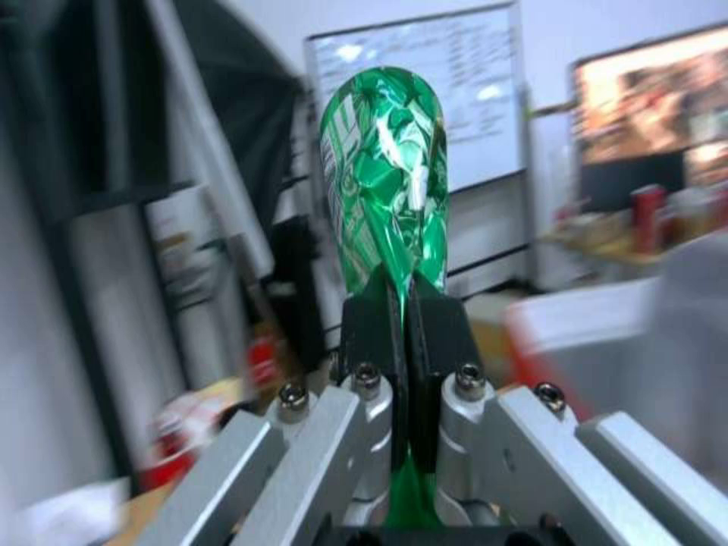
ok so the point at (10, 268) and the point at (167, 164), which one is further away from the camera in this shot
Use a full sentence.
Of the point at (10, 268) and the point at (167, 164), the one sitting further away is the point at (167, 164).

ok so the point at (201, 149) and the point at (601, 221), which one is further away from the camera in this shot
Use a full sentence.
Of the point at (201, 149) and the point at (601, 221), the one sitting further away is the point at (601, 221).

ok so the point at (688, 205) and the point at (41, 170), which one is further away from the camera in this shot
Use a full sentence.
Of the point at (688, 205) and the point at (41, 170), the one sitting further away is the point at (688, 205).

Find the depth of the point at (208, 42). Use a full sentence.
The distance between the lens and the point at (208, 42) is 95.6 cm.

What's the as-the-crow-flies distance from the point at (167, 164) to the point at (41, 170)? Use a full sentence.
The segment joining the point at (167, 164) and the point at (41, 170) has a length of 37.3 cm.

